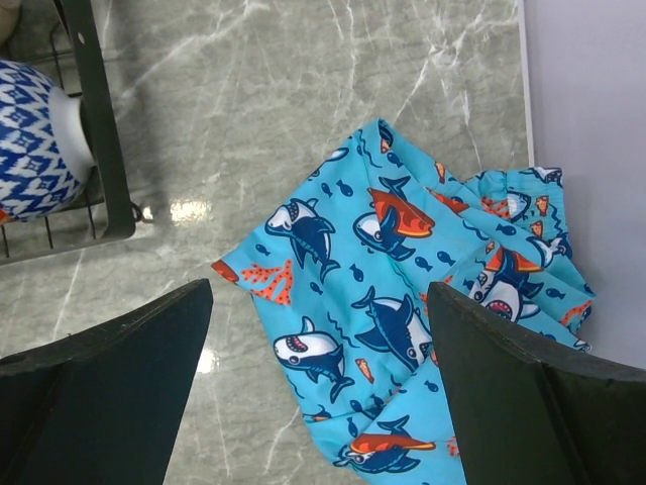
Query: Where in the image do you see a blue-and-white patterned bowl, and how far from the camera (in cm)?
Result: (30, 141), 25.1 centimetres
